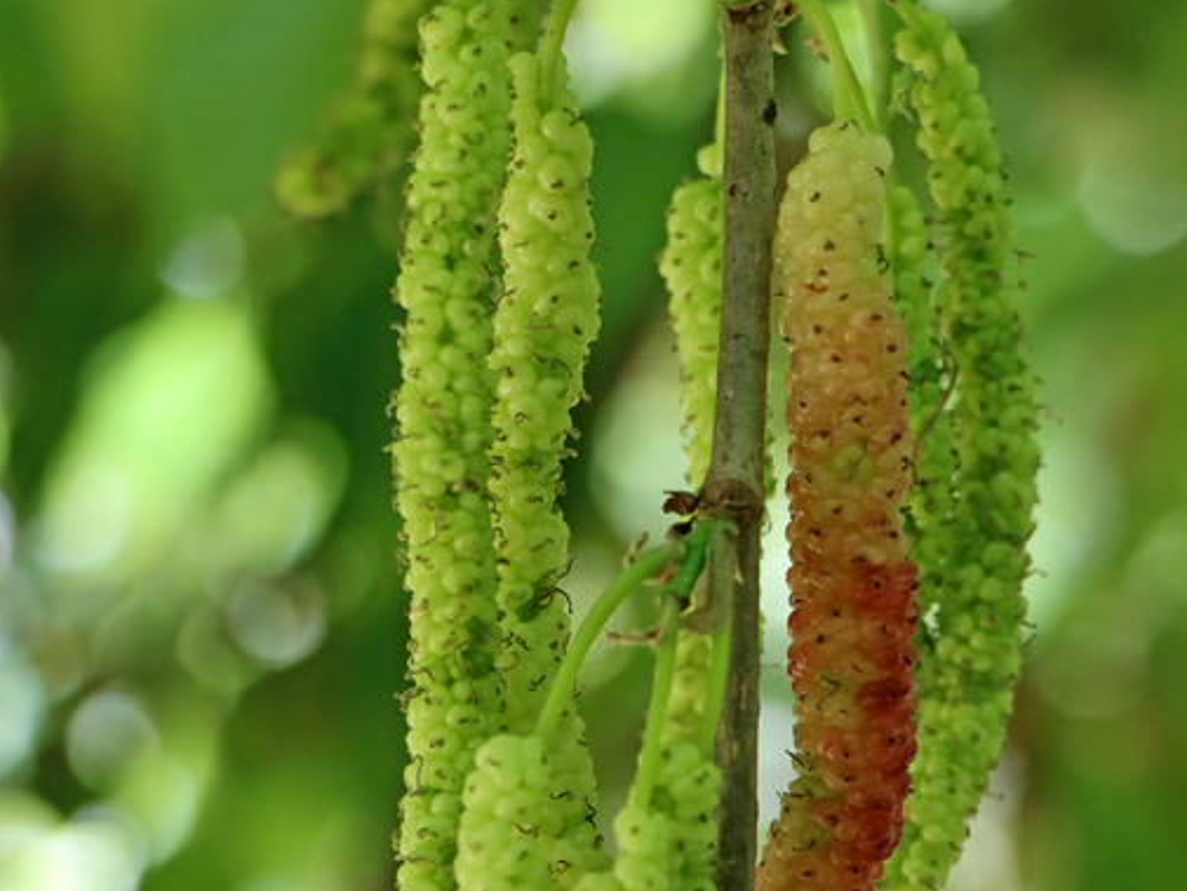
Next: overall length of the leaf stem at 666,664. Measure in cm.
2.2
